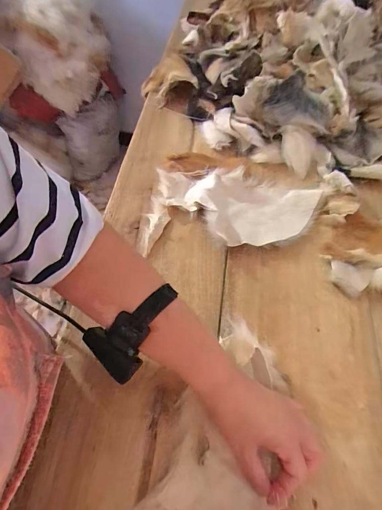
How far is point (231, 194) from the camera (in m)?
0.507
